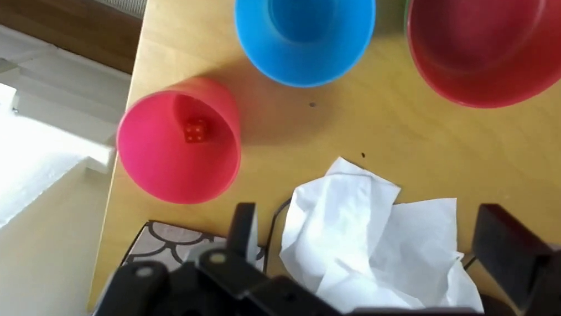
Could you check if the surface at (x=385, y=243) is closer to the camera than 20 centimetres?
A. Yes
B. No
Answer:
B.
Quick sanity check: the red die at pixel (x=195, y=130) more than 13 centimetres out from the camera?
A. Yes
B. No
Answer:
A.
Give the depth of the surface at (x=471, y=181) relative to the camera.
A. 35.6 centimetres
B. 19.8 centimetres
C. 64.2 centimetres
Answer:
A.
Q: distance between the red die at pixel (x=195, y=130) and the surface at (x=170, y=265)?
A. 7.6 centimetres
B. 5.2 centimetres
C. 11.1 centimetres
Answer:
C.
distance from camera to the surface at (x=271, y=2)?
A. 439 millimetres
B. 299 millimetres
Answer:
B.
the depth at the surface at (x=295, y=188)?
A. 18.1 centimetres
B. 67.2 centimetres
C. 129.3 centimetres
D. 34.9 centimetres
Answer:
D.
